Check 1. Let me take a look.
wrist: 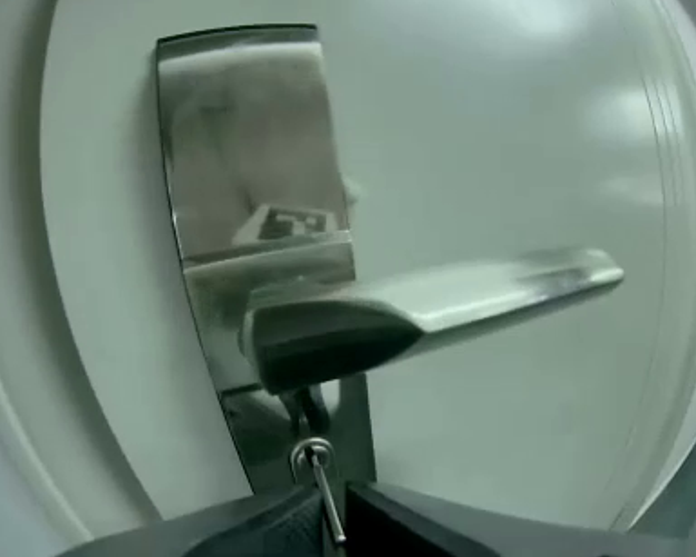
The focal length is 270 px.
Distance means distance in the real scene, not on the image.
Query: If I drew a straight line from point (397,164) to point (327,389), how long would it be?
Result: 3.8 in
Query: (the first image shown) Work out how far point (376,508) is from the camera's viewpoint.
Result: 2.5 in
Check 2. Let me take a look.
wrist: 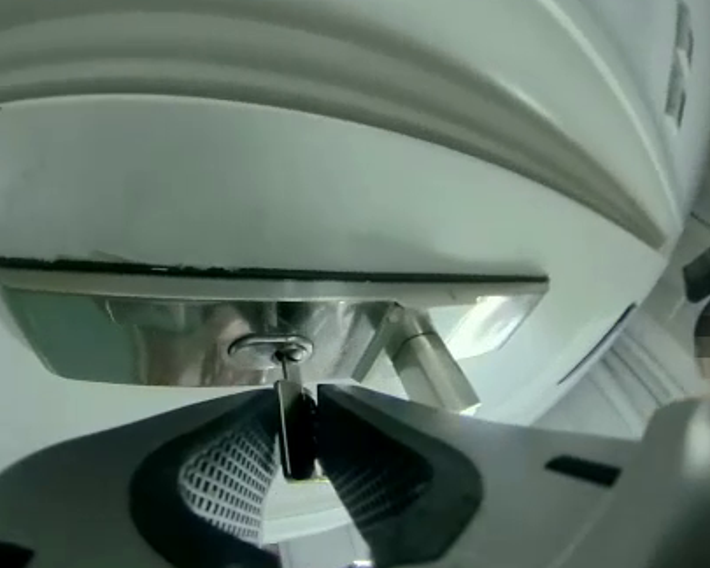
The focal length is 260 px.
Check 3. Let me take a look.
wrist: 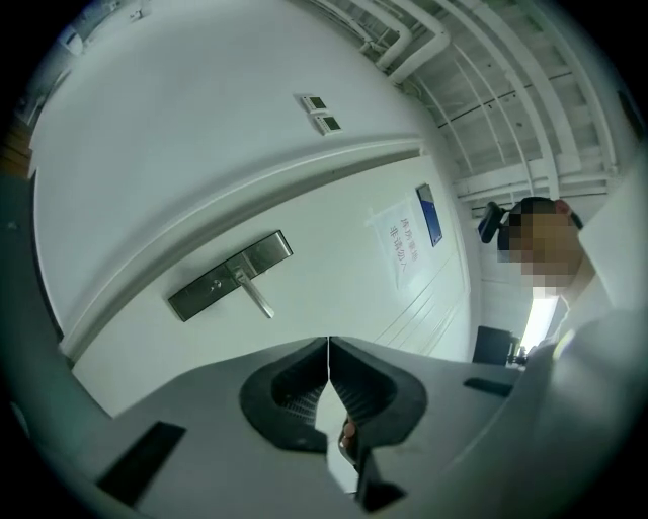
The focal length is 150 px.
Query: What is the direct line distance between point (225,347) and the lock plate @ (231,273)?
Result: 8.9 in
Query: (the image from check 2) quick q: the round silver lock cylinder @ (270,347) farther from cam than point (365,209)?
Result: Yes
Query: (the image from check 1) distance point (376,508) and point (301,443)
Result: 1.9 in
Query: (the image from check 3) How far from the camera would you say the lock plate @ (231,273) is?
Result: 14.8 in
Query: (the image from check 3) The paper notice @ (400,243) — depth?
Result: 24.6 in
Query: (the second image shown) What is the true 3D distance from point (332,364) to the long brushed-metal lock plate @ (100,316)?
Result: 4.1 in
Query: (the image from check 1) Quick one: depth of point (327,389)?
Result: 4.2 in
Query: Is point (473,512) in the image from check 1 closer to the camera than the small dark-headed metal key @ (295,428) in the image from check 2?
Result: Yes
